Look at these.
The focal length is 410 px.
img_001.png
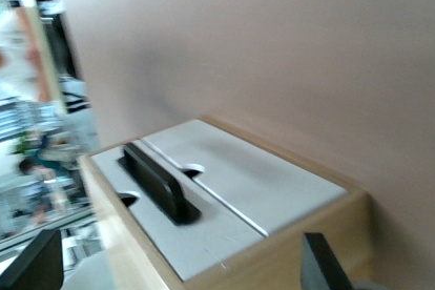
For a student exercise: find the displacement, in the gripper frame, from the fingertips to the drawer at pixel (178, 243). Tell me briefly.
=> Estimate: 17 mm left, 93 mm down and 180 mm forward.
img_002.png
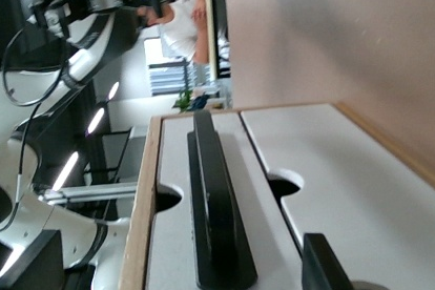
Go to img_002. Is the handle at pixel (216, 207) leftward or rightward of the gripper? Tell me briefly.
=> Right, no doubt.
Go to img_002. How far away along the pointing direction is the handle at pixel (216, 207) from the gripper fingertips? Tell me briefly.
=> 34 mm ahead.
